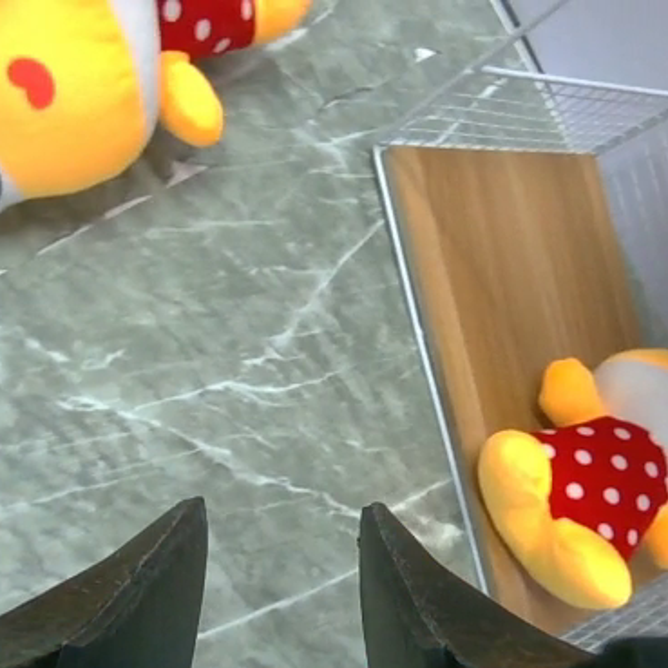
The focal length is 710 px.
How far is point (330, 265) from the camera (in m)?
0.378
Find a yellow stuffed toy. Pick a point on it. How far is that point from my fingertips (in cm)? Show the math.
Where the fingertips would meet: pixel (279, 519), depth ≈ 14.9 cm
Yellow stuffed toy: pixel (650, 457), depth ≈ 37.4 cm
Ahead = object depth - fingertip depth = 37.4 - 14.9 = 22.5 cm
Right of the fingertips ≈ 18.8 cm
Down from the fingertips ≈ -0.5 cm
Distance = √(ahead² + right² + down²) = √(22.5² + 18.8² + (-0.5)²) = 29.3 cm
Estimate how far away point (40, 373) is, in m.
0.294
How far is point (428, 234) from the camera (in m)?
0.399
